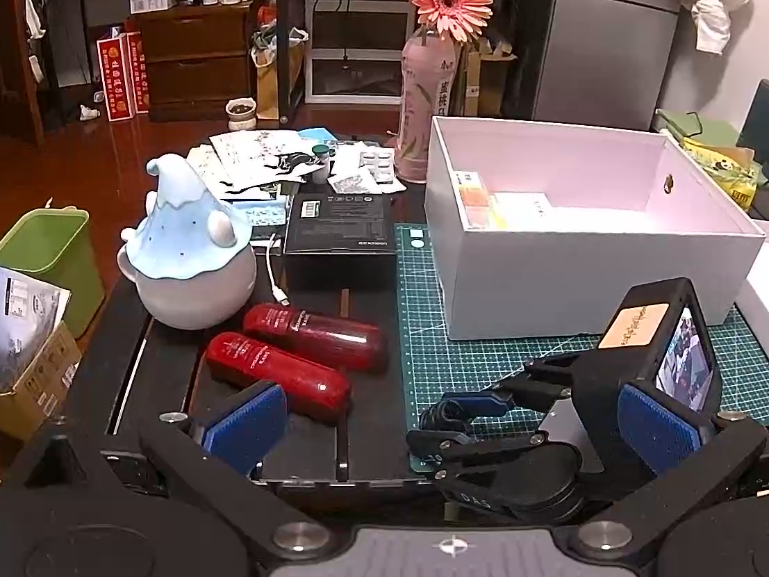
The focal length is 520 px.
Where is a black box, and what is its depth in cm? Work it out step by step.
Pixel: (337, 238)
Edges: (285, 240), (394, 240)
Size in pixels = 394 − 285 = 109 px
True size ≈ 9.8 cm
Distance from the camera = focal length × true size / size in pixels = 520 × 9.8 / 109 = 46.8 cm
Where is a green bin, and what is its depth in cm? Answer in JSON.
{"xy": [48, 244], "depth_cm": 95.2}
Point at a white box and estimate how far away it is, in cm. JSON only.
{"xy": [553, 281], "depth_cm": 40.4}
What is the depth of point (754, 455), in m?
0.076
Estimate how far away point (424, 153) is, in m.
0.611
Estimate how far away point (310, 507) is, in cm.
32.1
